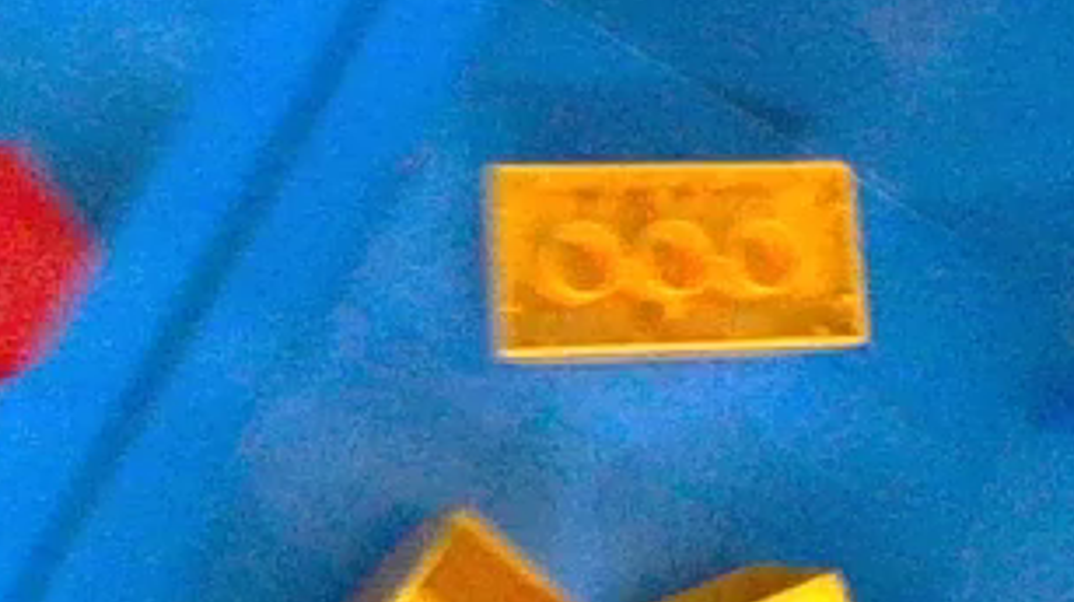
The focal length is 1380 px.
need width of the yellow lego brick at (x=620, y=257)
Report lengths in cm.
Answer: Something like 3.2 centimeters.
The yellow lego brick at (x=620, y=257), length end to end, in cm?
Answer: 6.5 centimeters.
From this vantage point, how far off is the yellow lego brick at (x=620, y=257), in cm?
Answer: The yellow lego brick at (x=620, y=257) sits about 22.5 centimeters away.
